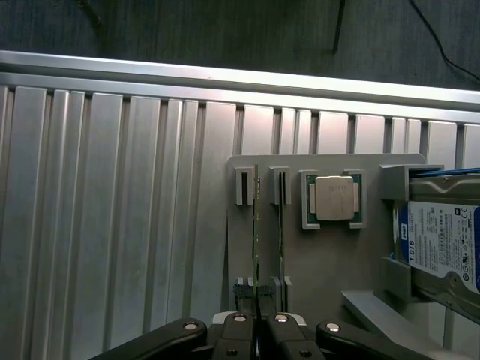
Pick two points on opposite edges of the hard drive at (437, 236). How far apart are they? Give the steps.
Actual span ≈ 10.3 cm
Edge pixels: (437, 172), (437, 300)
Span in the image = 300 - 172 = 128 px
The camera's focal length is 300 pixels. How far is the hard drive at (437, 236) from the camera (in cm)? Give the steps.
Distance from the camera = focal length * actual span / span in the image = 300 * 10.3 / 128 = 24.1 cm
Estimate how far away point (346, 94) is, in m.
0.314
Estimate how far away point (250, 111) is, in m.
0.310
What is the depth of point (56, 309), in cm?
30.1
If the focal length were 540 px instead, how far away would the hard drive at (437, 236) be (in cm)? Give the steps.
Distance from the camera = focal length * actual span / span in the image = 540 * 10.3 / 128 = 43.5 cm
